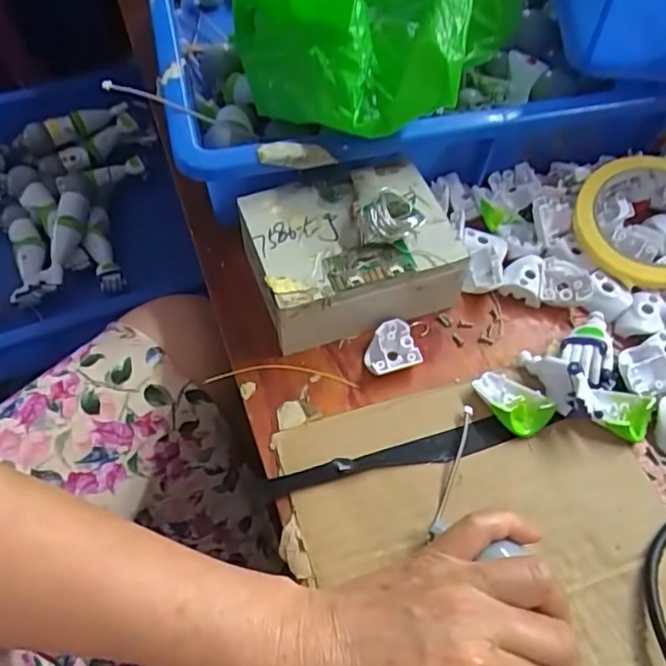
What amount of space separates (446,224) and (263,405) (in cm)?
15.8

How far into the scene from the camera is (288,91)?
1.314 ft

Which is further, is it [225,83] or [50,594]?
[225,83]

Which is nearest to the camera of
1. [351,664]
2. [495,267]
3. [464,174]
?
[351,664]

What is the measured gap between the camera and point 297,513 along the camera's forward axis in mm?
328

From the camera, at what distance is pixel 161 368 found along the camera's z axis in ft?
1.370

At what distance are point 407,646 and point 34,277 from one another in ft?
1.853

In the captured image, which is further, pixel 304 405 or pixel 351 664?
pixel 304 405

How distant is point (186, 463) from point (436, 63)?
31.2 cm

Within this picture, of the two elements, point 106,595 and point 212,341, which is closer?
point 106,595

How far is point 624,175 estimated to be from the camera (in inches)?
16.96

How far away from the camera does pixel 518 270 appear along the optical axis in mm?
409

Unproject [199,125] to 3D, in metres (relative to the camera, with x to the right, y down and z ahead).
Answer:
(-0.094, -0.145, 0.428)

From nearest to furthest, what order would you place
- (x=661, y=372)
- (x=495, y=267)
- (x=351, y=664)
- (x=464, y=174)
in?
(x=351, y=664), (x=661, y=372), (x=495, y=267), (x=464, y=174)

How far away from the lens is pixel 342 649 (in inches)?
9.96

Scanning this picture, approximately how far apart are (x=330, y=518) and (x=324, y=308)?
0.116 metres

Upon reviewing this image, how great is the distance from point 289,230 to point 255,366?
87mm

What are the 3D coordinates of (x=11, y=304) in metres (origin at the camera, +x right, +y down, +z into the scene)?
(-0.339, -0.030, 0.645)

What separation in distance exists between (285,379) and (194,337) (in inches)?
3.65

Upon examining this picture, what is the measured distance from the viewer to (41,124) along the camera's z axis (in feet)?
2.386

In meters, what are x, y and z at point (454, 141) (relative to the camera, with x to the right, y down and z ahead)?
(0.083, -0.130, 0.415)

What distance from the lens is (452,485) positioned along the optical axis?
0.336 meters

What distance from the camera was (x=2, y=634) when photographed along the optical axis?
261mm
